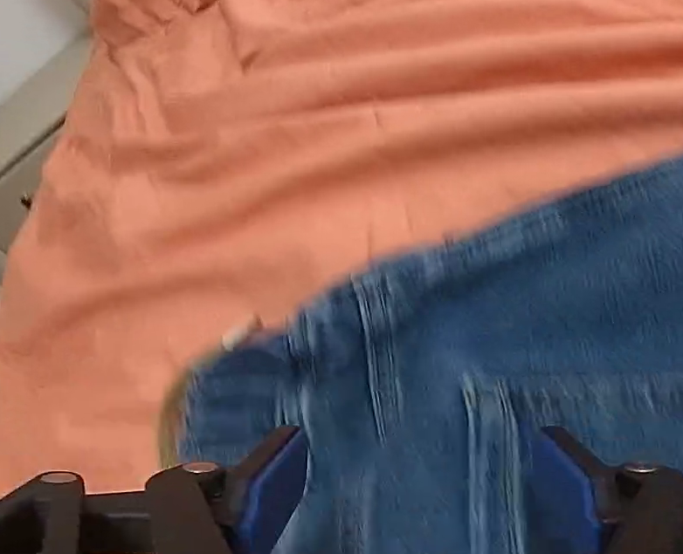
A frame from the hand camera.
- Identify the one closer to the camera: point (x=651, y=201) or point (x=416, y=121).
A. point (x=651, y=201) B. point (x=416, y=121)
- A
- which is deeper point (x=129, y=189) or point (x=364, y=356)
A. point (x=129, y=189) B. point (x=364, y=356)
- A
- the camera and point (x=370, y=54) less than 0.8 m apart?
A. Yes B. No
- A
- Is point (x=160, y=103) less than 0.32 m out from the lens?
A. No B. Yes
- A
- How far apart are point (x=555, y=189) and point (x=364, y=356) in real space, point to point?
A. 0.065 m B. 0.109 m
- B
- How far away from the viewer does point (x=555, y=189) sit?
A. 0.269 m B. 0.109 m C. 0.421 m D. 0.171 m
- A
